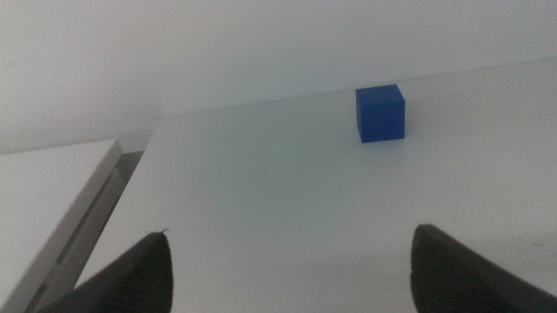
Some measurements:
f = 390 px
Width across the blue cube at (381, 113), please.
2 inches

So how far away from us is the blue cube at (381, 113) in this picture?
18 inches

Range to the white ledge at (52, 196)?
19 inches

